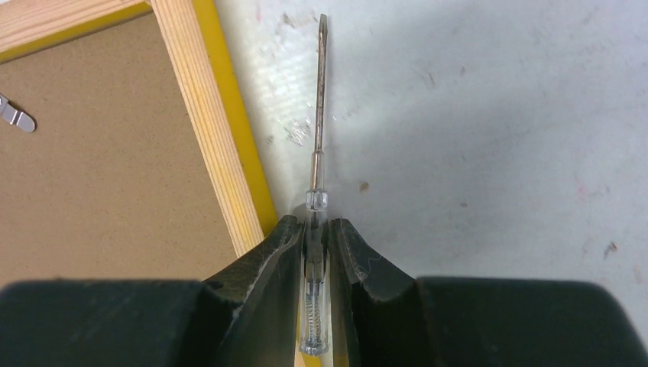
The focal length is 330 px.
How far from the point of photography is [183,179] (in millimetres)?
153

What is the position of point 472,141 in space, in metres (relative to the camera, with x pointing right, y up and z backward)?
(0.060, 0.017, -0.132)

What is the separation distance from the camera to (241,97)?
139mm

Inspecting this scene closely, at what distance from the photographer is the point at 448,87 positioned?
127mm

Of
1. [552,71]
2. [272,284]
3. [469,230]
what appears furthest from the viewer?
[469,230]

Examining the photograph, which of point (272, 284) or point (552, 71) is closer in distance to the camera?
point (272, 284)

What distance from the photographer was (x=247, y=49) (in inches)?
5.25

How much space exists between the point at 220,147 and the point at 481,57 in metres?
0.107

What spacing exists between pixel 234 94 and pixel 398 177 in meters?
0.076

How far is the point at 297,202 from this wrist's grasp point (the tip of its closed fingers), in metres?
0.012

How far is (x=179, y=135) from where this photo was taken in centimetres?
14.7

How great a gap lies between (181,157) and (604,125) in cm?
17.3

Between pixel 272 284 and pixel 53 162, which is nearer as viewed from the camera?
pixel 272 284

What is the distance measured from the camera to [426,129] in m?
0.133

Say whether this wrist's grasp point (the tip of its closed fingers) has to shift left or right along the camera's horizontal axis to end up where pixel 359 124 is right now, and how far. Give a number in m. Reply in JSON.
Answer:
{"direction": "right", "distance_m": 0.019}

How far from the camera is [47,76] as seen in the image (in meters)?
0.145

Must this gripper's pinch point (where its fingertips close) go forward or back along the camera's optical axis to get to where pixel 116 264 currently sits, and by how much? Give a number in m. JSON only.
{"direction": "forward", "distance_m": 0.023}

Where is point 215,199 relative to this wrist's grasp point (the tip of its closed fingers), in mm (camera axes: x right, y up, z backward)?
(-46, 11, -4)

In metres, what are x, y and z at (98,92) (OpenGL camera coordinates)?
(-0.098, 0.040, -0.145)

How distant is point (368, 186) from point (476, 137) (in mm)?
47

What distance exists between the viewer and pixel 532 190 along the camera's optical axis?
13.4 centimetres

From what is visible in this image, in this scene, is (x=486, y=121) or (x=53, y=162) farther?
(x=53, y=162)

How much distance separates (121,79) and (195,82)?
40 mm

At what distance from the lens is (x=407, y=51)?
126 millimetres

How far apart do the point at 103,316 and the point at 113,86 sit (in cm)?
14.4

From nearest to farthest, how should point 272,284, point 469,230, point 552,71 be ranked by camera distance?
point 272,284, point 552,71, point 469,230

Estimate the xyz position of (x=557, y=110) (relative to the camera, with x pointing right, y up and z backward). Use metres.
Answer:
(0.090, 0.028, -0.124)
